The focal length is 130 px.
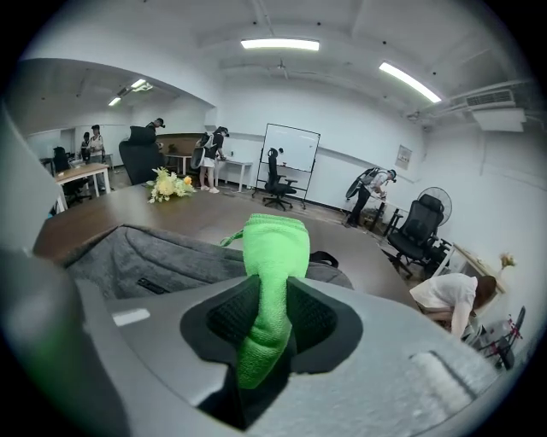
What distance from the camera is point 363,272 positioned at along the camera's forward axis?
27.9cm

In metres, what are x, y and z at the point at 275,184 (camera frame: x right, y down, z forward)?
(0.041, -0.517, 2.339)

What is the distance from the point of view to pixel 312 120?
2.54 metres

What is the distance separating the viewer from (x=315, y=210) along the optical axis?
2916 mm

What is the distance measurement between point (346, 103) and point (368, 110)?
1.833ft

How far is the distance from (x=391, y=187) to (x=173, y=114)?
6710mm

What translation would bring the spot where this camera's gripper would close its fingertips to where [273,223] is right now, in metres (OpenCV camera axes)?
(0.007, -0.043, 0.012)

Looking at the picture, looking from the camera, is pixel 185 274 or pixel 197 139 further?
pixel 197 139

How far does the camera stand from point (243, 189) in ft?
11.07

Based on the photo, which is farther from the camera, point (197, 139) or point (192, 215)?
point (197, 139)

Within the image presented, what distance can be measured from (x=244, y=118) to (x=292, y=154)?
1.60 m

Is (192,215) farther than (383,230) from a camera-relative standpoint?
No

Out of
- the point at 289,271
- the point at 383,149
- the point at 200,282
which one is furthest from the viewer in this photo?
the point at 383,149

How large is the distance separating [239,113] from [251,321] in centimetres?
383.9

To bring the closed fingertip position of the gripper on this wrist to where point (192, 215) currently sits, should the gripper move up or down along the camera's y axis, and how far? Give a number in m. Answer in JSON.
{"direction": "up", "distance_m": 0.044}

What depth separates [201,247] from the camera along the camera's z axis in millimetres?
185

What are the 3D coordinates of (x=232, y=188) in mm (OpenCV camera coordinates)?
(-1073, -653, 3301)

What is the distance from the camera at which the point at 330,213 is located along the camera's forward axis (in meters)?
2.90

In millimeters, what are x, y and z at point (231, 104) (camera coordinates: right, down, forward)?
(-1098, -2823, 2687)

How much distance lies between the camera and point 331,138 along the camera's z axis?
8.498ft

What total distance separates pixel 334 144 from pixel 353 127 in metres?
0.62

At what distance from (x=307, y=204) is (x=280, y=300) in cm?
321.3

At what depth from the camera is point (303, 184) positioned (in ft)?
10.14

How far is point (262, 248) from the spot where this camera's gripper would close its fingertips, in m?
0.02

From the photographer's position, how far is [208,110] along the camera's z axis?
2.69 m

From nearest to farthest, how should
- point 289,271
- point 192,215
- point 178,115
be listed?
point 289,271
point 192,215
point 178,115

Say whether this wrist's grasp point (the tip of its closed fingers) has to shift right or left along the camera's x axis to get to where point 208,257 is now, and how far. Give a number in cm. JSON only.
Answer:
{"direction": "left", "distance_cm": 8.7}
